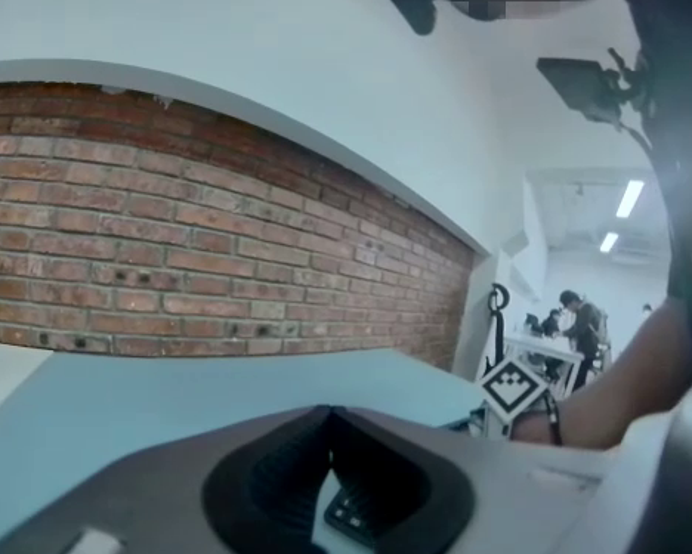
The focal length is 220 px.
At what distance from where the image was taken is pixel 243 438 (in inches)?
2.53

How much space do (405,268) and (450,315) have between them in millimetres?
648

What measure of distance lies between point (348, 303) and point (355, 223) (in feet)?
0.983

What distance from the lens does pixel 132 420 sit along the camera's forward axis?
242 mm

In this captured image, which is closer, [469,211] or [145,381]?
[145,381]

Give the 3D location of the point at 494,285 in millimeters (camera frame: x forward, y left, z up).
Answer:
(1332, -963, -41)

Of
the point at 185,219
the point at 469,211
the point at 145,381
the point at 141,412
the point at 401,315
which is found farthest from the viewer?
the point at 469,211

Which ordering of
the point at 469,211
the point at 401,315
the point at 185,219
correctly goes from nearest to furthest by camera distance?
the point at 185,219 → the point at 401,315 → the point at 469,211

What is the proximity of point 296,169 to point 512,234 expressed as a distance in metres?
1.536

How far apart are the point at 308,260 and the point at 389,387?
477mm

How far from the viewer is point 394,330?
1.046 metres

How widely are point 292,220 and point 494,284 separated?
1.321 m

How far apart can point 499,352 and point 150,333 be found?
1.589 metres

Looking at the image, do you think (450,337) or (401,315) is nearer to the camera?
(401,315)

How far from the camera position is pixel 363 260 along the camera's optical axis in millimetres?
874

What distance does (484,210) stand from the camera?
1.326 meters

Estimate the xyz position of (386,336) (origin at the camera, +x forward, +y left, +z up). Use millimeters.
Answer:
(1014, -191, -272)

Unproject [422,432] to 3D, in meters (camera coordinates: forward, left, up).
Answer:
(0.076, -0.032, -0.061)

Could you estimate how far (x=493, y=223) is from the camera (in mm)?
1465

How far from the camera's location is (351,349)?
0.873 meters

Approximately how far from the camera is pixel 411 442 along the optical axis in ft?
0.216

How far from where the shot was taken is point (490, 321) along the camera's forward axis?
147.3cm

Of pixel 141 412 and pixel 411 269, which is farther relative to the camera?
pixel 411 269
